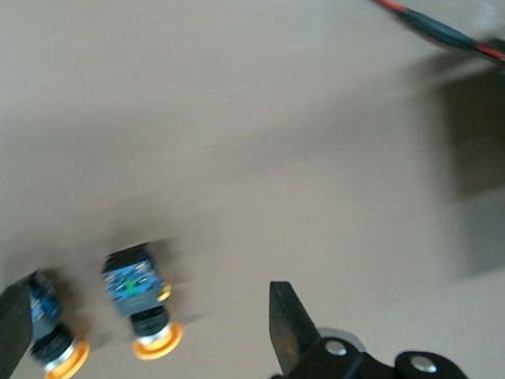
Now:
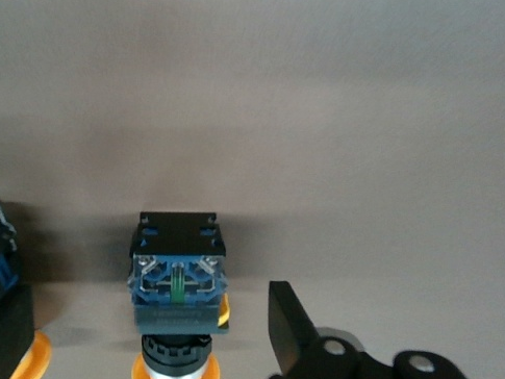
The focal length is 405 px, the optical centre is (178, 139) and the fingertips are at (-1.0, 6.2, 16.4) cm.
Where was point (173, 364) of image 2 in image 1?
[148, 328]
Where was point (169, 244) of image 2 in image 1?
[119, 263]
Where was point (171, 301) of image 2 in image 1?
[130, 293]
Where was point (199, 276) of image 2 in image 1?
[139, 275]
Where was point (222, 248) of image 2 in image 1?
[149, 255]
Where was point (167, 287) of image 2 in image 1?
[125, 287]
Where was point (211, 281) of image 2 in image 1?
[147, 275]
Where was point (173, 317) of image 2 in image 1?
[135, 301]
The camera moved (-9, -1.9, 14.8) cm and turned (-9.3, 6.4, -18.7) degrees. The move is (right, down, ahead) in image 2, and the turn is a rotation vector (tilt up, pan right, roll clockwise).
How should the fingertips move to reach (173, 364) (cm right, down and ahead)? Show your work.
Match in image 1: (148, 328)
Lens distortion: small
With the camera's turn undone = (148, 328) rotated by (9.3, -6.4, 18.7) degrees = (59, 231)
Disparity in y = 231 - 364 = -133 px
Pixels from centre = 231 - 139 = 92 px
Depth = (focal length * move down - pixels from centre * move ahead) / disparity = (405 * (-1.9) - 92 * 14.8) / (-133) = (-769.5 - 1361.6) / (-133) = -2131.1 / (-133) = 16.0 cm
Right of the camera = (x - centre x) * depth / focal length = (173 - 178) * 16.0 / 405 = -0.2 cm
Down from the camera = (y - centre y) * depth / focal length = (364 - 139) * 16.0 / 405 = 8.9 cm
From the fingertips = (right, down, depth) - fingertips = (-0.2, 8.9, 16.0) - (-1.0, 6.2, 16.4) = (0.8, 2.7, -0.4) cm
Would the fingertips close on that exact spot? no
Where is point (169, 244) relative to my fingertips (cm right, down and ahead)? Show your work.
Match in image 1: (119, 263)
Lens distortion: small
With the camera's turn undone = (119, 263) rotated by (9.3, -6.4, 18.7) degrees = (49, 165)
Disparity in x = 49 - 169 = -120 px
Pixels from centre = 49 - 178 = -129 px
Depth = (focal length * move right - pixels from centre * move ahead) / disparity = (405 * (-9) - (-129) * 14.8) / (-120) = (-3645 - (-1909.2)) / (-120) = -1735.8 / (-120) = 14.5 cm
Right of the camera = (x - centre x) * depth / focal length = (169 - 178) * 14.5 / 405 = -0.3 cm
Down from the camera = (y - centre y) * depth / focal length = (244 - 139) * 14.5 / 405 = 3.8 cm
From the fingertips = (right, down, depth) - fingertips = (-0.3, 3.8, 14.5) - (-1.0, 6.2, 16.4) = (0.7, -2.4, -1.9) cm
Would the fingertips close on that exact spot? no
